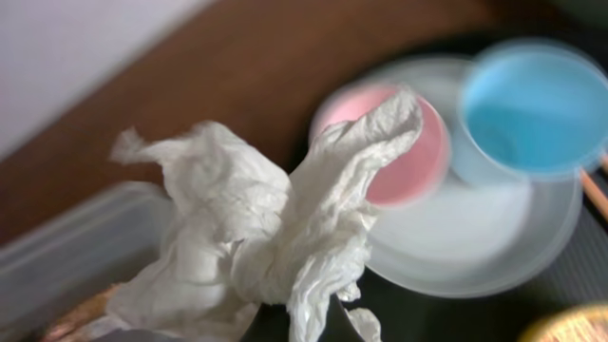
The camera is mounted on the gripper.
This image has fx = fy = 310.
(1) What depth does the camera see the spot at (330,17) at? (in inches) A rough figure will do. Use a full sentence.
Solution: From the lens, the spot at (330,17) is about 13 inches away.
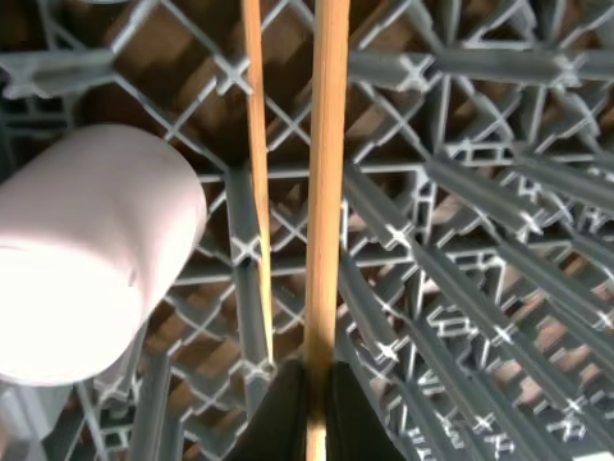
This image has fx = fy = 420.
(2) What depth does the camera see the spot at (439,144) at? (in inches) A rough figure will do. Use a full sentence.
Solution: From the lens, the spot at (439,144) is about 9 inches away.
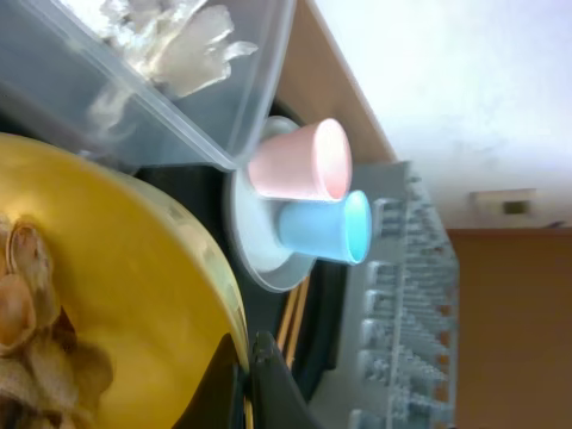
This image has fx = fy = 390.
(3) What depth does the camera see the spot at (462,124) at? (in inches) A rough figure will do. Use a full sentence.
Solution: From the lens, the spot at (462,124) is about 30 inches away.
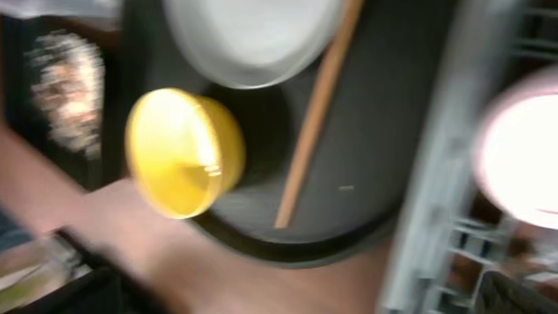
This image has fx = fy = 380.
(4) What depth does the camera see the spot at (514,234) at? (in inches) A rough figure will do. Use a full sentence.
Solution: From the lens, the spot at (514,234) is about 9 inches away.
